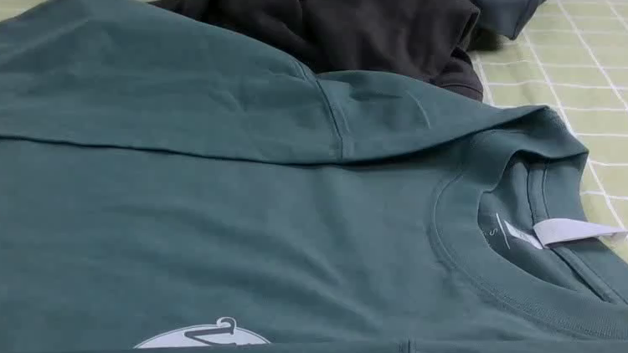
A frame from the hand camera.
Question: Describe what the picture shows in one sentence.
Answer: A teal garment with a round neckline and a partly visible white print lies in front of darker crumpled fabric on a pale green surface with white lines.

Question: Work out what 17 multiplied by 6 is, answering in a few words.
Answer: It is 102

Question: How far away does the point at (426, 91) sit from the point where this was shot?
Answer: About 0.480 metres.

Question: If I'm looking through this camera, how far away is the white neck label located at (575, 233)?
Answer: Close to 0.396 metres.

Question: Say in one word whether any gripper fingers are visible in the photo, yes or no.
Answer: No

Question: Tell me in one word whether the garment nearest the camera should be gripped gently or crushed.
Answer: Gently

